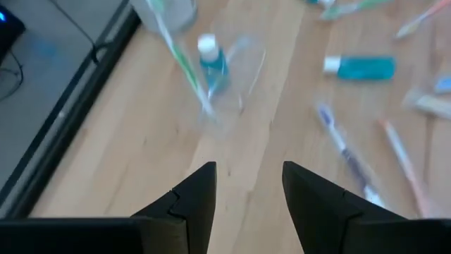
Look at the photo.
> If the image were spun half a turn in its own plane, would the white cap located at (x=207, y=43) lie to the right or left of the green-bristled toothbrush located at (x=340, y=10)?
right
> If a line-scan sensor read this frame column by column starting from the left edge, which would it capture first, the white cap located at (x=207, y=43) or the green-bristled toothbrush located at (x=340, y=10)?
the white cap
